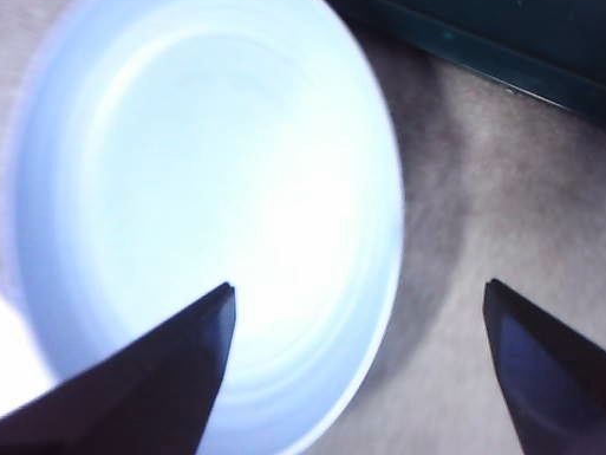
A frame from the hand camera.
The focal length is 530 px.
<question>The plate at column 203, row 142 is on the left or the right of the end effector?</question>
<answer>Left.</answer>
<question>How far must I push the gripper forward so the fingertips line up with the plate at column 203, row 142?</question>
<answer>0.109 m.</answer>
